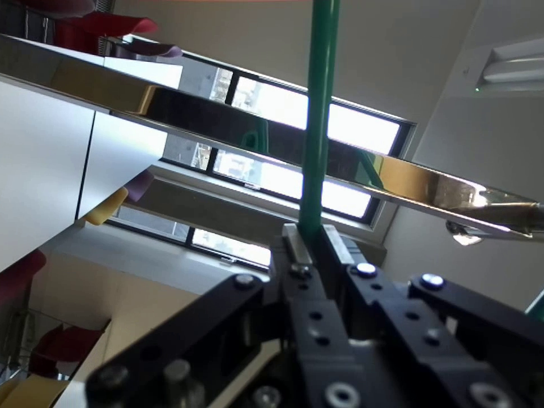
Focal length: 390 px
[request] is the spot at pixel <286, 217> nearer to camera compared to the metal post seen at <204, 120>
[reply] No
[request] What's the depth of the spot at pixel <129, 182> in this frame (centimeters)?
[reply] Approx. 262.6 centimeters
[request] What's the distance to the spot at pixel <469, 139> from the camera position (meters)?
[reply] Approx. 2.011 meters
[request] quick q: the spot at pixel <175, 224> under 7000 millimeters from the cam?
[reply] Yes
